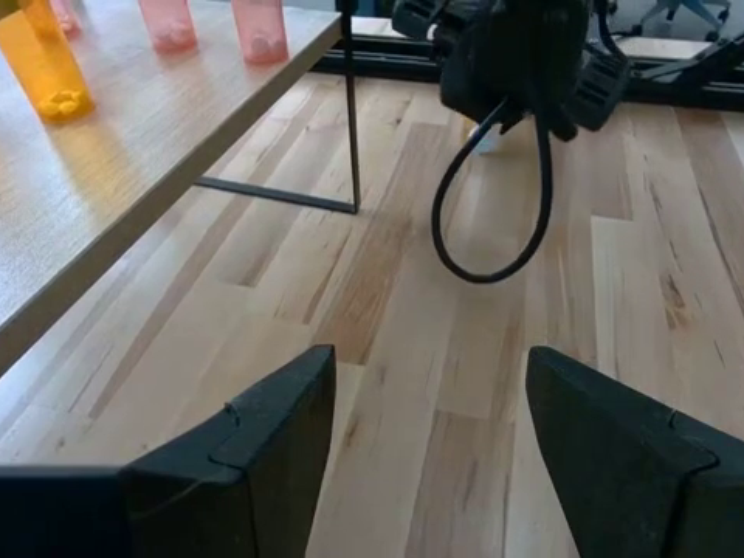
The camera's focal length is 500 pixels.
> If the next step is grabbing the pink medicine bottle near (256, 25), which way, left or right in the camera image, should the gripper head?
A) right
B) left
B
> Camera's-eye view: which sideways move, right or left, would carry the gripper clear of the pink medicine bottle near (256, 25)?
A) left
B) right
B
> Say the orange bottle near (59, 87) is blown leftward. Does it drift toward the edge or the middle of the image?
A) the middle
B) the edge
B
